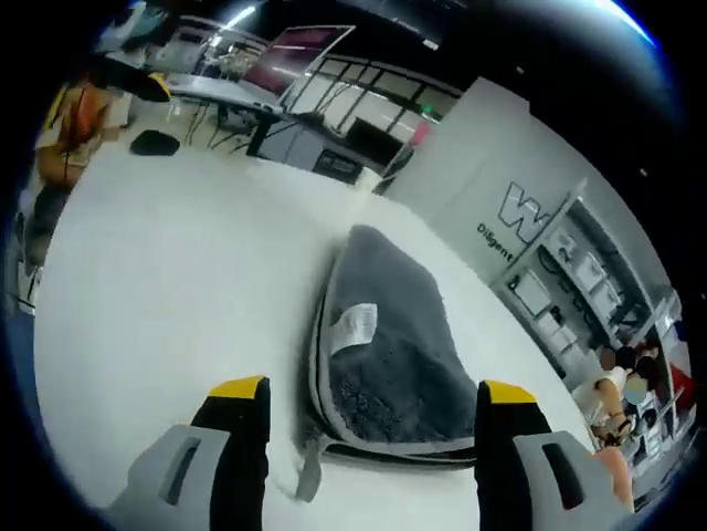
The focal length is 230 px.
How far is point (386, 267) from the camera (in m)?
0.326
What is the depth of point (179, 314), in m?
0.132
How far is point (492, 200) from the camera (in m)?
2.276
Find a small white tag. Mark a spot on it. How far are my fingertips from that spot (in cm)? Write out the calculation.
Where the fingertips would meet: at (386, 371), depth ~ 12.8 cm
Small white tag: at (355, 329), depth ~ 16.4 cm
Forward = object depth - fingertip depth = 16.4 - 12.8 = 3.6 cm
Right of the fingertips ~ -2.0 cm
Down from the fingertips ~ -1.8 cm
Total distance = sqrt(forward**2 + right**2 + down**2) = sqrt(3.6**2 + (-2.0)**2 + (-1.8)**2) = 4.5 cm
